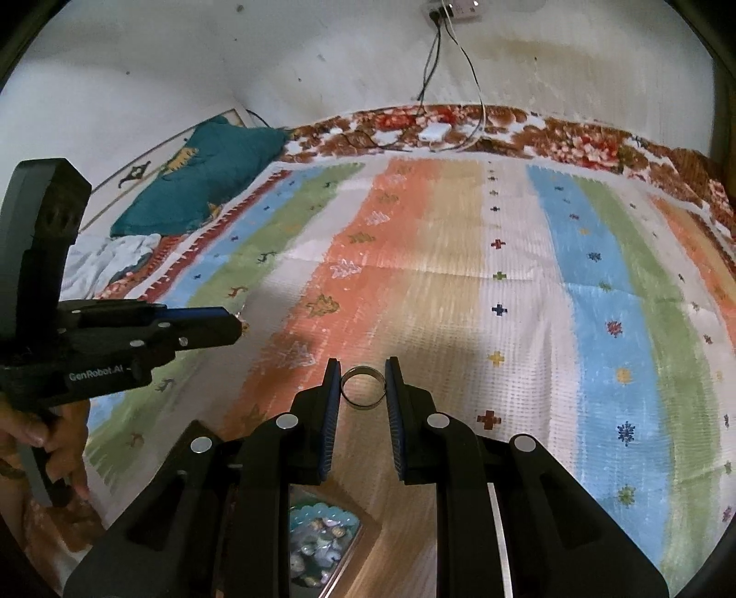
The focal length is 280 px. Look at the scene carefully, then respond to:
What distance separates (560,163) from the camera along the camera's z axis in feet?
1.660

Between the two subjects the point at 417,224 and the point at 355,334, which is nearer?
the point at 355,334

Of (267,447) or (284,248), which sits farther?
(284,248)

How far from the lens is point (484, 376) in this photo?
221 mm

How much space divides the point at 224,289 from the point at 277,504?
1.272ft

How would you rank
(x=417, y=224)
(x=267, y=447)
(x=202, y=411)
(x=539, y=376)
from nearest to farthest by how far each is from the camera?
(x=267, y=447), (x=539, y=376), (x=202, y=411), (x=417, y=224)

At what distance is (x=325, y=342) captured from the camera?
0.280m

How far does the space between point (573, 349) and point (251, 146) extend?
97.0 centimetres

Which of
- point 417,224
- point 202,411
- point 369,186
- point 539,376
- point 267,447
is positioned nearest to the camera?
point 267,447

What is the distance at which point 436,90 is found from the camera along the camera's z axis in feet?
2.411

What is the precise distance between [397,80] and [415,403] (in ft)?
3.404

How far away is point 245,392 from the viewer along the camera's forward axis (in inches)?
9.77

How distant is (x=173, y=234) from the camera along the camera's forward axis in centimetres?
58.2

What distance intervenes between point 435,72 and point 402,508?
1060mm

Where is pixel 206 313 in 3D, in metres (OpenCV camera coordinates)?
(-0.097, 0.007, 0.152)

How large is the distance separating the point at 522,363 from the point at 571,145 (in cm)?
71.9

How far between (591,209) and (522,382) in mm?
384

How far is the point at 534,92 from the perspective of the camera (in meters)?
0.599

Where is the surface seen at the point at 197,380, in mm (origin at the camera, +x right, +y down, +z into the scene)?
(-188, 87, 264)

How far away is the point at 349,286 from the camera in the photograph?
1.095ft

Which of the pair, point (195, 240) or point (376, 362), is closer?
point (376, 362)

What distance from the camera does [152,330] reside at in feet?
0.341

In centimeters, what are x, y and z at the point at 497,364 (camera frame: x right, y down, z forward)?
(11.4, 5.5, 22.6)
